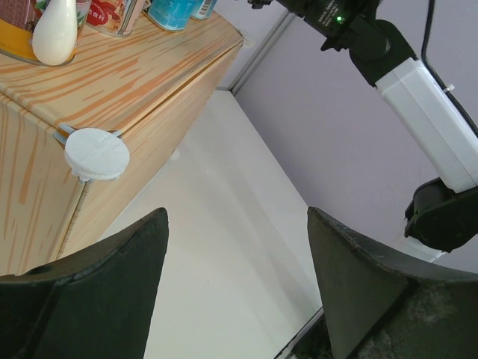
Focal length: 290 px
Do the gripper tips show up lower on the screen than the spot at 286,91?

Yes.

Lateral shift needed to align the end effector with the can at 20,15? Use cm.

12.9 centimeters to the left or so.

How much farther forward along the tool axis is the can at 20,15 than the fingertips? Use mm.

105 millimeters.

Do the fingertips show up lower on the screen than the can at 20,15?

Yes.

